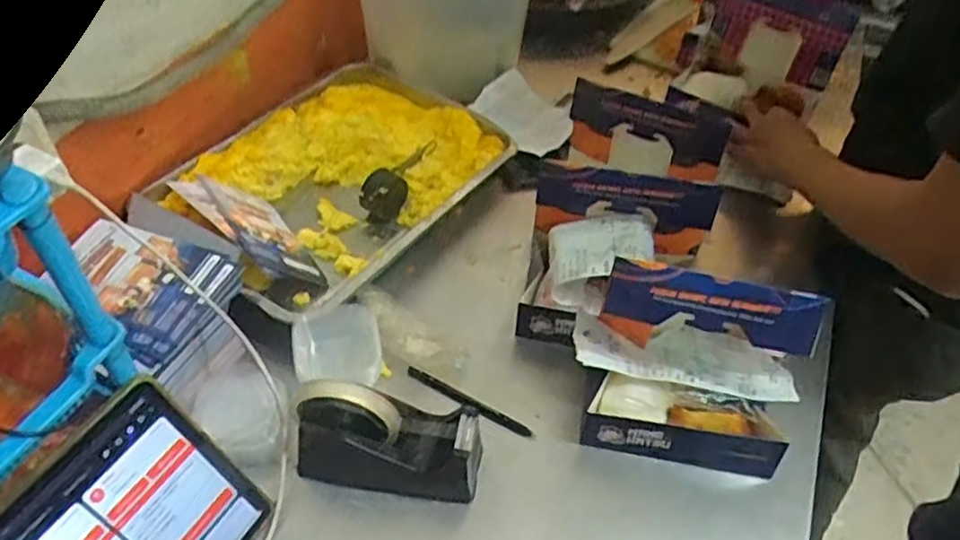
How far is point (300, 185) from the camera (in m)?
0.79
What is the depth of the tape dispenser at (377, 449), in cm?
59.6
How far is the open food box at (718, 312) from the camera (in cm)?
62.3
